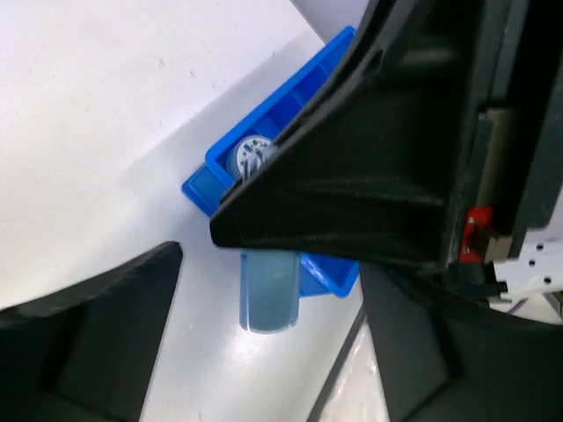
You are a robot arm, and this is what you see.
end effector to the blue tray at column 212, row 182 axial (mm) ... 150
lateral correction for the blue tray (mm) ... left by 61
